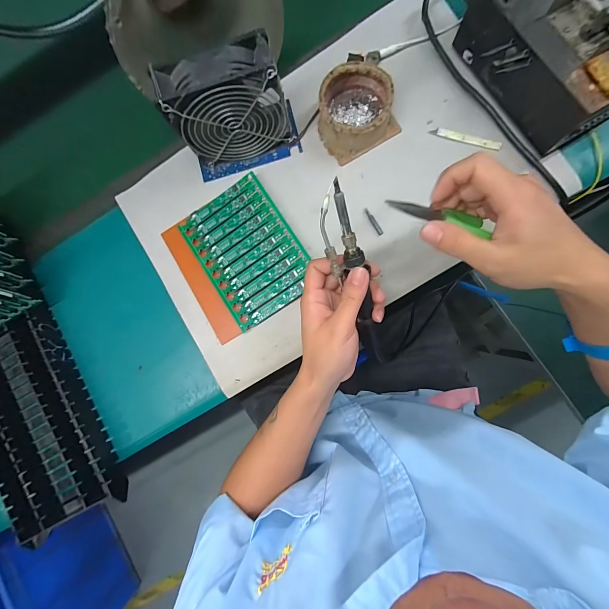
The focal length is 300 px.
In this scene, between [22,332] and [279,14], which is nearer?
[279,14]

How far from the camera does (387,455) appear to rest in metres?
0.341

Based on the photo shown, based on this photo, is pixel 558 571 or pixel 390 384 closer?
pixel 558 571

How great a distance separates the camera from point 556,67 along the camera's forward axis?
0.947 ft

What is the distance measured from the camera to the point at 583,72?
0.926 feet

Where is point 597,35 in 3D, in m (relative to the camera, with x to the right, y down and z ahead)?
(0.275, -0.252, 0.282)

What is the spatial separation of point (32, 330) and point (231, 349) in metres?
0.262

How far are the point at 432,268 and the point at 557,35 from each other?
24.6cm

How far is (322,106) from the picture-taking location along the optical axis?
0.347 m

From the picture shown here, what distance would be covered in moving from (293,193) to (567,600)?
40.2 centimetres

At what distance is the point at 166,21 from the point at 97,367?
446 millimetres

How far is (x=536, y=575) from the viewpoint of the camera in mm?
181

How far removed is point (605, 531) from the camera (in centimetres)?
19.5

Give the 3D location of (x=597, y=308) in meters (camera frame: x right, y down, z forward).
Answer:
(0.244, 0.003, 0.250)

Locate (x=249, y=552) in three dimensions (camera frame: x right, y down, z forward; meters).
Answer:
(-0.052, 0.235, 0.284)

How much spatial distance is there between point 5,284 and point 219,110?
0.342 meters

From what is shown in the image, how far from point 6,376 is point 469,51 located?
0.717 metres

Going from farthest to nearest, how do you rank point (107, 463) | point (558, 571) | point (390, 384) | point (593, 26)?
point (390, 384), point (107, 463), point (593, 26), point (558, 571)

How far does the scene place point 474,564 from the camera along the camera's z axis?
0.662 feet

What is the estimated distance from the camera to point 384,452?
0.347 meters

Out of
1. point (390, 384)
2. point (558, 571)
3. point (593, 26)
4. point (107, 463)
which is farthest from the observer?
point (390, 384)

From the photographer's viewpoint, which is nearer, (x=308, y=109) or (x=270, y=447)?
(x=270, y=447)

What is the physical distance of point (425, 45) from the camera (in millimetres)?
368
